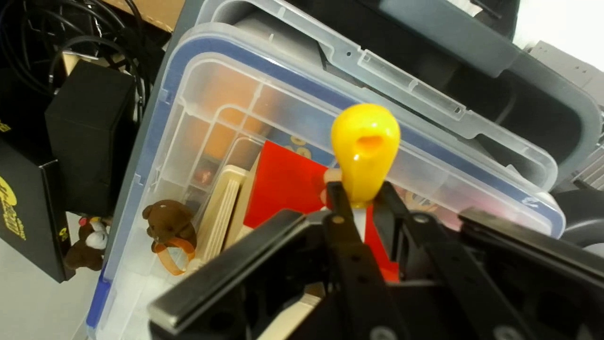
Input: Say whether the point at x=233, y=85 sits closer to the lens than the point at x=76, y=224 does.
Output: Yes.
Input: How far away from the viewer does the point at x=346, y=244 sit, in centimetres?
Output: Approximately 10.3 centimetres.
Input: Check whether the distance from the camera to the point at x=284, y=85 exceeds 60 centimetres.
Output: No.
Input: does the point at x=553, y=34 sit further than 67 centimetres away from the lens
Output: Yes.
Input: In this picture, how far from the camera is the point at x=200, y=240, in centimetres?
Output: Approximately 29.7 centimetres.
